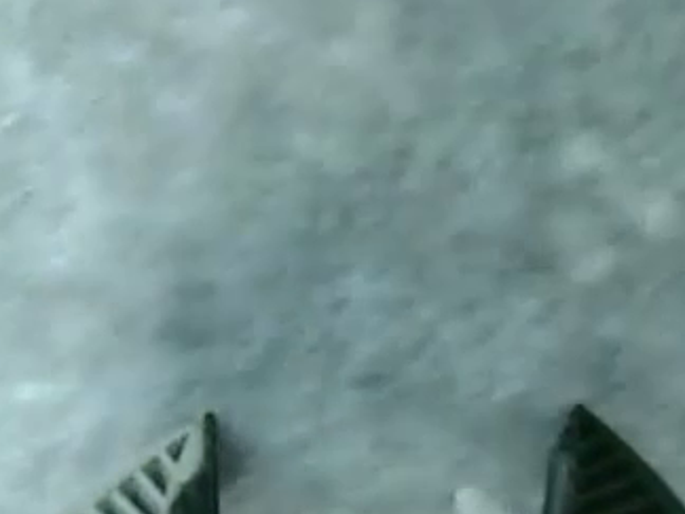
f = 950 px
Query: Say how far the point at x=22, y=375 is from the point at x=667, y=265.
A) 0.06 m
B) 0.03 m
C) 0.14 m
D) 0.09 m
Result: D) 0.09 m
Query: how far is it the point at x=159, y=5 to the point at x=673, y=218
A) 0.07 m
B) 0.04 m
Result: A) 0.07 m
Query: Let me know the depth of the point at x=22, y=375.
A) 0.20 m
B) 0.13 m
Result: B) 0.13 m
Query: depth from camera for the point at x=328, y=358
A) 0.06 m
B) 0.27 m
C) 0.13 m
Result: C) 0.13 m
Query: If you measured straight from the point at x=83, y=309 to the point at x=453, y=225 with a ruler, what would you get?
A) 0.05 m
B) 0.10 m
Result: A) 0.05 m
Query: 0.21 m — is the point at x=673, y=218 closer than that to the camera?
A) No
B) Yes
Result: B) Yes
Query: What's the camera's distance to the point at x=667, y=265?
A) 0.13 m
B) 0.03 m
C) 0.08 m
D) 0.04 m
Result: A) 0.13 m
Query: What's the distance from my viewpoint to the point at x=159, y=5?
A) 0.04 m
B) 0.07 m
C) 0.12 m
Result: C) 0.12 m
